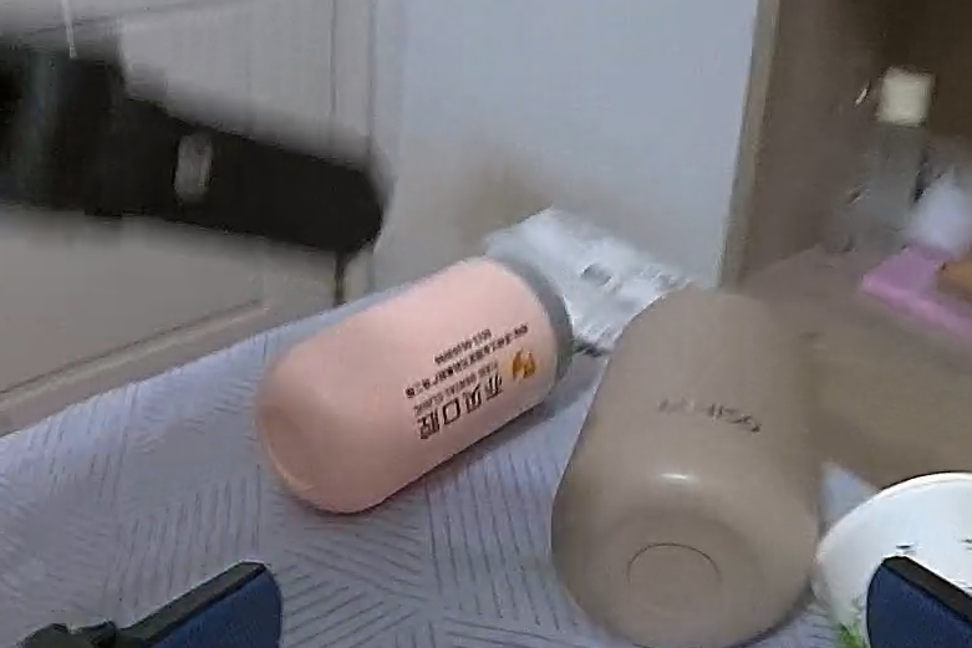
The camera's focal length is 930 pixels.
Q: Suppose the wrist-camera picture is spun 180 degrees. Of the beige tumbler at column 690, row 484 or the pink bottle at column 427, row 371, which ends up closer to the image's top?
A: The beige tumbler.
Q: Is it false that the beige tumbler sits right of the photo's centre?
A: No.
Q: If the pink bottle at column 427, row 371 were shoved sideways into the beige tumbler, which side of the pink bottle at column 427, row 371 would take the hit, right or left, as the camera sees it?
A: Right.
